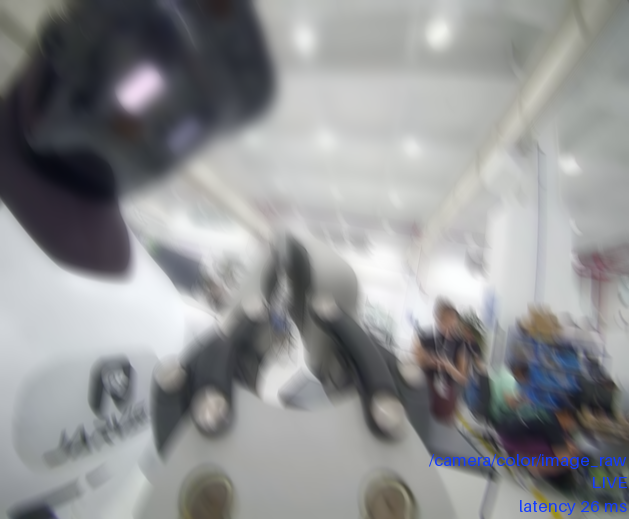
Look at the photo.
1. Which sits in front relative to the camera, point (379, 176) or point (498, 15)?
point (498, 15)
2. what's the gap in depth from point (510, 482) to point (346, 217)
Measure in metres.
5.21 metres
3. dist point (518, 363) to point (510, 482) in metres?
1.58 metres
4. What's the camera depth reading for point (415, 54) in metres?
2.92 metres
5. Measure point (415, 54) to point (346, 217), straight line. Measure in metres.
4.62 metres
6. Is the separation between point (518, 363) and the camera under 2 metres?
no
